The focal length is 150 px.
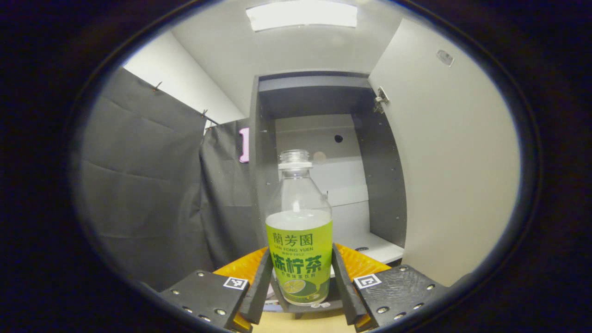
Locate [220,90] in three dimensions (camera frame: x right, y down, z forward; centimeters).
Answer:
(-131.6, -156.6, 200.0)

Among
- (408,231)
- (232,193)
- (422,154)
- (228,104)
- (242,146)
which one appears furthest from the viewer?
(228,104)

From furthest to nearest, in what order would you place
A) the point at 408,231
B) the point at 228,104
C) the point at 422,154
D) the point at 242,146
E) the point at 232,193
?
the point at 228,104, the point at 242,146, the point at 232,193, the point at 408,231, the point at 422,154

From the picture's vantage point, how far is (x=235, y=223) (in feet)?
2.876

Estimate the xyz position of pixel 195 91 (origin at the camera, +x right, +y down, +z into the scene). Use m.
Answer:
(-1.345, -1.185, 1.391)

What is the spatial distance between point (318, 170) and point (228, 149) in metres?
0.816

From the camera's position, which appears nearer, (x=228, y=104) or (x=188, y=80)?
(x=188, y=80)

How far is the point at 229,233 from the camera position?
85.0 centimetres

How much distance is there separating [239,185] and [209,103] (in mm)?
1665

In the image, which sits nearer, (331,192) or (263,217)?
(263,217)

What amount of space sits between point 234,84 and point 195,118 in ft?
4.924

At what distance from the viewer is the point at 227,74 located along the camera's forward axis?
1707 millimetres

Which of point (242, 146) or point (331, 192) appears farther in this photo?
point (242, 146)

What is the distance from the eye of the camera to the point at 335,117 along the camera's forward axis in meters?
0.668

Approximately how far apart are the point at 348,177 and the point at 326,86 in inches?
16.43

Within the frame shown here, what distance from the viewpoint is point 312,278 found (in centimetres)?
9.4

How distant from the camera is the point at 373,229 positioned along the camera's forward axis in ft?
1.682

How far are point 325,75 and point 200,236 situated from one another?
4.040ft

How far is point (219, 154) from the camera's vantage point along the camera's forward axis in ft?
3.524

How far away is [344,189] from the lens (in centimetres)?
59.5

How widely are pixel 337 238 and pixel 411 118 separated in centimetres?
57.2

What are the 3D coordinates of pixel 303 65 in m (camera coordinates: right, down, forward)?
(0.124, -1.801, 1.734)

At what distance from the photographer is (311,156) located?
630 millimetres
